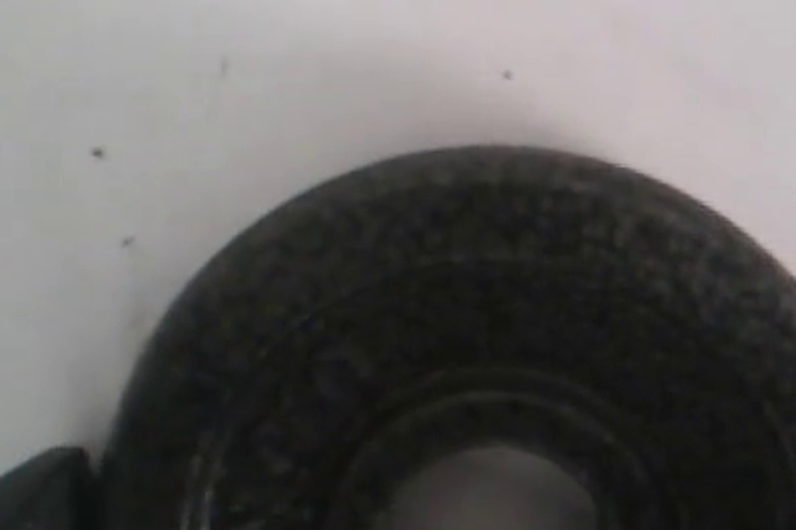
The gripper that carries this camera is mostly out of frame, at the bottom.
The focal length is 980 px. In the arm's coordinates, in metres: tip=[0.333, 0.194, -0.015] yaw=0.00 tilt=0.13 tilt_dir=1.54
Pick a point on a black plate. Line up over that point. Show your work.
Black plate: at (491, 323)
Going straight down, the gripper lands at: (502, 520)
Gap right in the image ~ -0.002 m
Gap up in the image ~ 0.029 m
Image right, in the arm's axes = (cos(yaw), sin(yaw)) = (cos(0.00), sin(0.00)) = (1.000, 0.000)
Image up, in the arm's axes = (-sin(yaw), cos(yaw)) = (0.000, 1.000)
Move = gap right * image right + gap up * image up = -0.002 * (1.000, 0.000) + 0.029 * (0.000, 1.000) = (-0.002, 0.029) m
Goal = tip + move = (0.333, 0.194) + (-0.002, 0.029) = (0.331, 0.223) m
Length of the move = sqrt((-0.002)**2 + 0.029**2) = 0.029 m
Lined up to begin with (within 0.02 m)? 0.029 >= 0.02, so no
